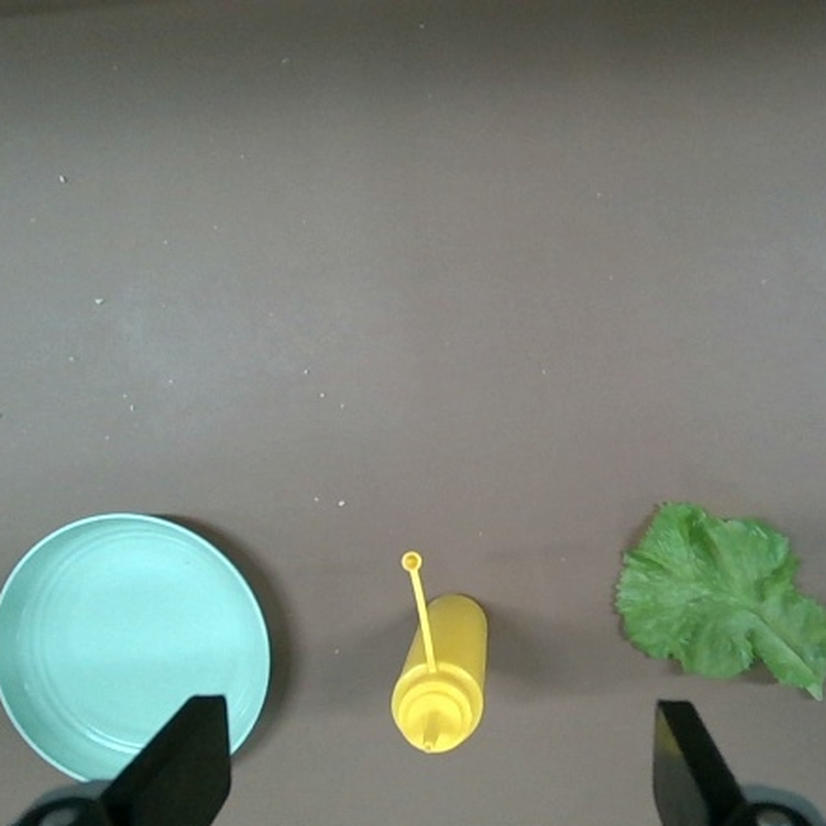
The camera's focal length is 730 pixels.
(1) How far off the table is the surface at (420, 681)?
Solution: Around 14.4 centimeters
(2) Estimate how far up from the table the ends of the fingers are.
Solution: Around 34.5 centimeters
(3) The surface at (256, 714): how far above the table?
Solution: Around 2.4 centimeters
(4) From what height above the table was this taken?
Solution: Around 50.4 centimeters
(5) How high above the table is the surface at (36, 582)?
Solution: Around 1.6 centimeters
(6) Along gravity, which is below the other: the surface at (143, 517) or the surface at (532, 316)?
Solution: The surface at (532, 316)
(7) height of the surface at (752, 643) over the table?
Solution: Around 1.8 centimeters
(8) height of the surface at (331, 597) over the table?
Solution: Around 0.0 centimeters
